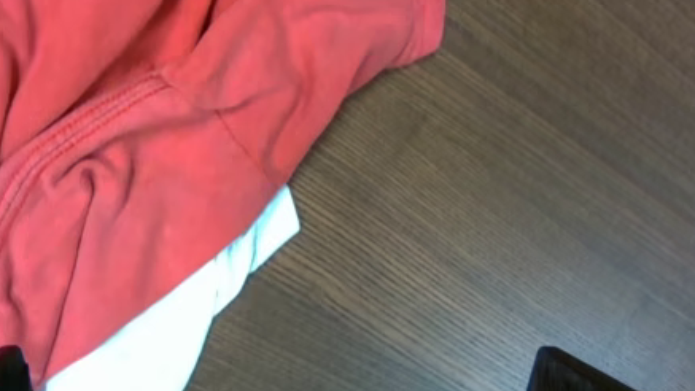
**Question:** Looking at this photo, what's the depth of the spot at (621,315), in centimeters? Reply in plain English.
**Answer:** Looking through the camera, the spot at (621,315) is about 29.8 cm away.

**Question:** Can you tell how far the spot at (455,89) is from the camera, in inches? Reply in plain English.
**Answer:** Looking through the camera, the spot at (455,89) is about 10.0 in away.

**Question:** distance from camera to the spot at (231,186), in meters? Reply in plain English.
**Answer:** The distance from the camera to the spot at (231,186) is 0.199 m.

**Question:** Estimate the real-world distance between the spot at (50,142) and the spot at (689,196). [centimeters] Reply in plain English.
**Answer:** The spot at (689,196) lies at a distance from the spot at (50,142) of about 32.3 cm.

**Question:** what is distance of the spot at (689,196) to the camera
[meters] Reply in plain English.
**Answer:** In this image, the depth of the spot at (689,196) is roughly 0.308 m.

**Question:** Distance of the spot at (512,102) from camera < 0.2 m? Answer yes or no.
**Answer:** No

